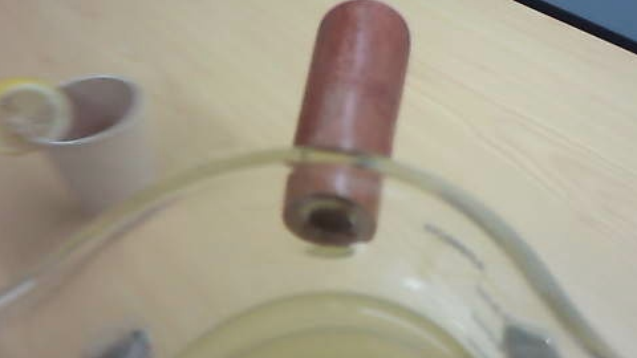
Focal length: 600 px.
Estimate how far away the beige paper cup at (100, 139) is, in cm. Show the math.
Physical size ≈ 9.1 cm
Edges: (71, 81), (128, 195)
Size in the image = sqrt((128 - 71)^2 + (195 - 81)^2) = 127 px
Distance = focal length * physical size / size in the image = 600 * 9.1 / 127 = 43.0 cm
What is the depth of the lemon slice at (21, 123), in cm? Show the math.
Physical size ≈ 4.9 cm
Edges: (21, 78), (21, 151)
Size in the image = 151 - 78 = 73 px
Distance = focal length * physical size / size in the image = 600 * 4.9 / 73 = 40.3 cm
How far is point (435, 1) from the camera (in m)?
0.716
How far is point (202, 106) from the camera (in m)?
0.562
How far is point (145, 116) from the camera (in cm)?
55.2
